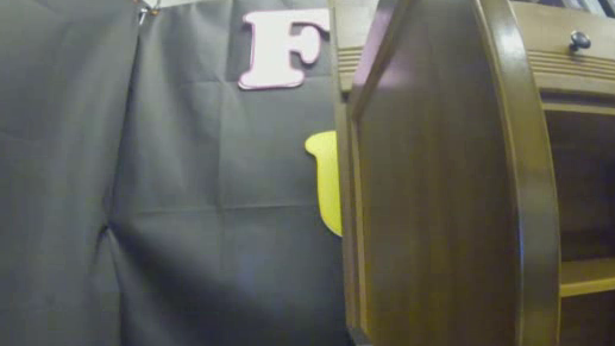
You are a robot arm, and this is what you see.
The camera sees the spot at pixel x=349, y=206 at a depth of 0.394 meters.
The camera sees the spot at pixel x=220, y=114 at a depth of 1.092 meters.
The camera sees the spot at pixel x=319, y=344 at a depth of 0.873 meters.
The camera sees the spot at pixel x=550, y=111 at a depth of 0.374 meters.
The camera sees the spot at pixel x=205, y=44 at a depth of 1.212 meters.
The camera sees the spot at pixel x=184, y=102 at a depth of 1.111 meters.
